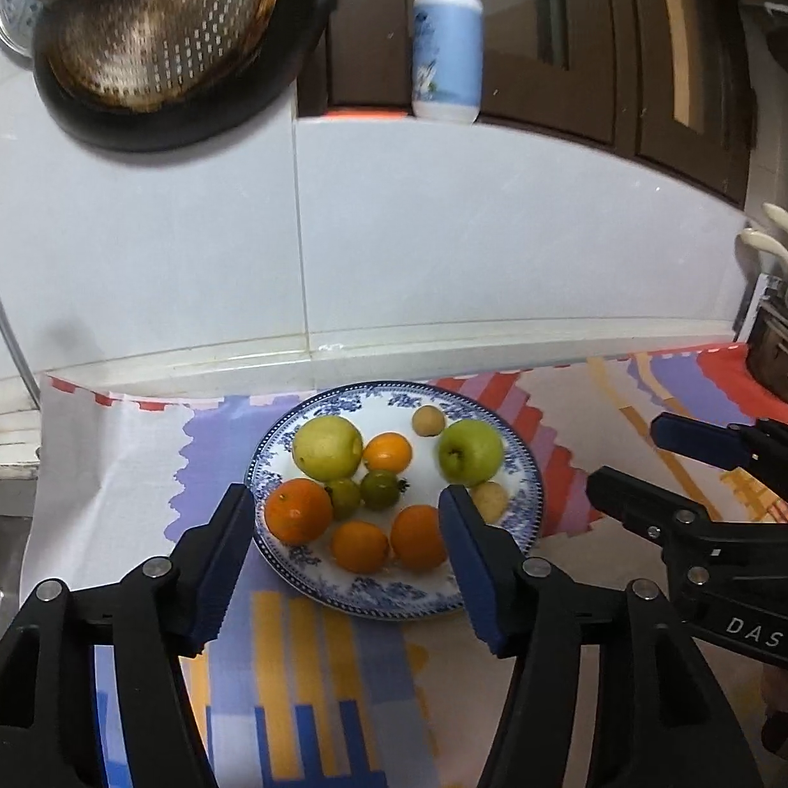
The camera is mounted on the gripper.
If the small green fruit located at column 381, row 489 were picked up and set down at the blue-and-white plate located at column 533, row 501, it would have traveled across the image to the right.
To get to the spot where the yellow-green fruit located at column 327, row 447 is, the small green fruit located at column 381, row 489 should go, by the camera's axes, 35 millimetres to the left, 26 millimetres up and 10 millimetres forward.
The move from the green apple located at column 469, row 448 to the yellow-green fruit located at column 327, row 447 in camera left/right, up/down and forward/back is 94 millimetres to the left, 1 millimetre up and 8 millimetres forward.
